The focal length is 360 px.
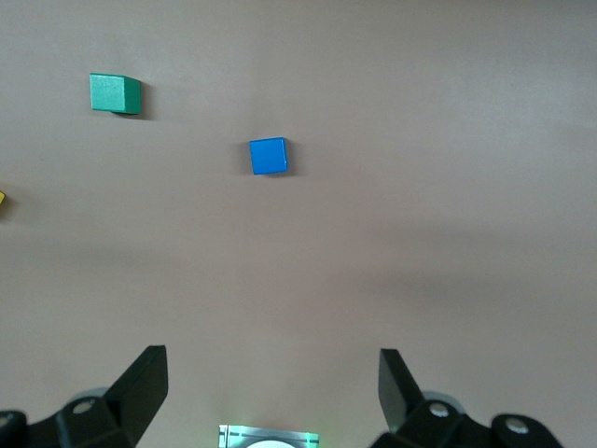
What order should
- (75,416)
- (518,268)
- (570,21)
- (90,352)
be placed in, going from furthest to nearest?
(90,352) → (518,268) → (570,21) → (75,416)

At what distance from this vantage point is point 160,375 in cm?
14.6

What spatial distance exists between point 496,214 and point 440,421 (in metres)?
0.574

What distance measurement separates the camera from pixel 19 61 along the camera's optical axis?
1.767ft

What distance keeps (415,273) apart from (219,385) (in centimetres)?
41.6

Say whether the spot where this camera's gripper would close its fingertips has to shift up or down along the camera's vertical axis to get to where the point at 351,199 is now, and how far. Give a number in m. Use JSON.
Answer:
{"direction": "up", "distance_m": 0.102}

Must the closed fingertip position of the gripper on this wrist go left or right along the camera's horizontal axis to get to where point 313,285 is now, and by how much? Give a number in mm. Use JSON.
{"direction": "right", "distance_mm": 33}

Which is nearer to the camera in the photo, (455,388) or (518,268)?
(518,268)

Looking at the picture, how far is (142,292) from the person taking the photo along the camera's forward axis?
630 millimetres

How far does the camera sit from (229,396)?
2.236 ft

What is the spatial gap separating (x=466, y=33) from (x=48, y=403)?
0.974 m

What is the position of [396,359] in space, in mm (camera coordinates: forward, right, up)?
(133, 35, -50)

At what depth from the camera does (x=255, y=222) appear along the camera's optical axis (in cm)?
59.8

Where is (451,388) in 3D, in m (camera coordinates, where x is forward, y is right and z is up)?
(0.675, 0.283, -0.307)

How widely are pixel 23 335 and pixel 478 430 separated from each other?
79.4 centimetres

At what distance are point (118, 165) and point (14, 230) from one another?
21.8 centimetres

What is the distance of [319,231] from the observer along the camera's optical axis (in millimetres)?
601

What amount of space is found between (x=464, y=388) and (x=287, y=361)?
33.7cm

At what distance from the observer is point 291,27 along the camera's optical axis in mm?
526

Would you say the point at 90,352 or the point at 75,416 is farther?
the point at 90,352

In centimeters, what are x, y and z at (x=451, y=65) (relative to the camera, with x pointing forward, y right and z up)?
(53.7, 22.6, 23.9)

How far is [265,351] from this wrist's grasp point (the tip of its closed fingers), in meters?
0.524

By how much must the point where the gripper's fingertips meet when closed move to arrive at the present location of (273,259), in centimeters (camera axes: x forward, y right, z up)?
(45.0, -3.5, 0.1)

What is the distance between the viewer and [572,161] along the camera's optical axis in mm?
570

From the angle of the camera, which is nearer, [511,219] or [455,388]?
[511,219]

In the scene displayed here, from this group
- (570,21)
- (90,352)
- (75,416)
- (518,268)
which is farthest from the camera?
(90,352)

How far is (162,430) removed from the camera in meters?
0.703
